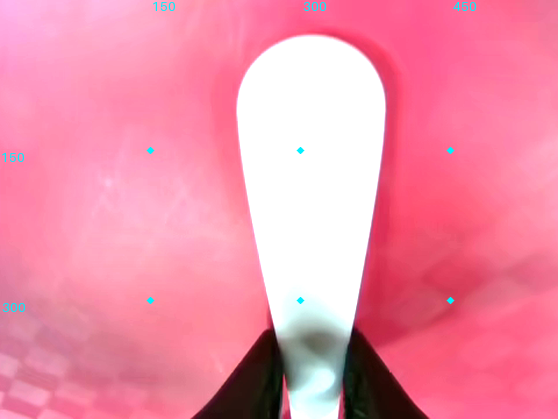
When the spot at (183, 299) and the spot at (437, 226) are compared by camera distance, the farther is the spot at (183, 299).
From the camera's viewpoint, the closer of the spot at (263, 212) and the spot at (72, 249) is the spot at (263, 212).
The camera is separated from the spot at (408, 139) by 0.064 meters.
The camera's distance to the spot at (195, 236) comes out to 0.084 meters.
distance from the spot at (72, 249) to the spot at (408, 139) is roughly 0.078 meters
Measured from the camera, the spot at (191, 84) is 0.065 meters away.
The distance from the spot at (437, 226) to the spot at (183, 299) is 0.063 meters.
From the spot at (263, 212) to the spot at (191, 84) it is 0.025 meters.
